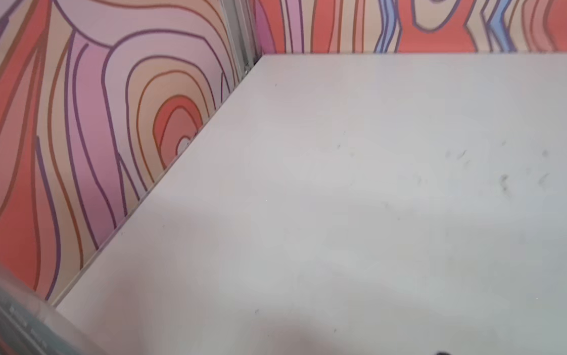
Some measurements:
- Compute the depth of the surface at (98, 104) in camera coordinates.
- 0.316 m
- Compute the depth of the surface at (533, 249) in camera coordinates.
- 0.232 m
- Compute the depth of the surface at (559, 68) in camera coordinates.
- 0.368 m
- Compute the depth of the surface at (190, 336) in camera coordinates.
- 0.223 m
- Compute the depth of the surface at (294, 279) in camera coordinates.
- 0.242 m
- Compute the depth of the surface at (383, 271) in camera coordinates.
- 0.236 m
